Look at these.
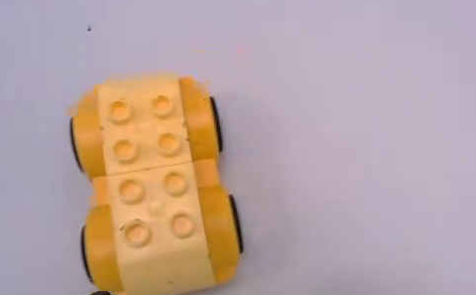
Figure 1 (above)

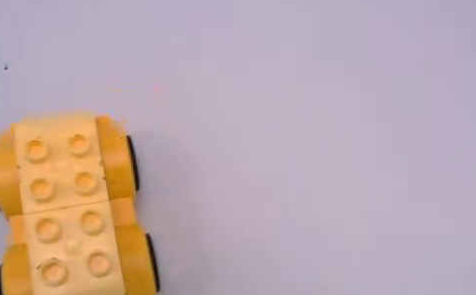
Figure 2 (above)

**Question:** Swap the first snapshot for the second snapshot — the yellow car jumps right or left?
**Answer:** left

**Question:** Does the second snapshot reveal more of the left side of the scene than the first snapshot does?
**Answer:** no

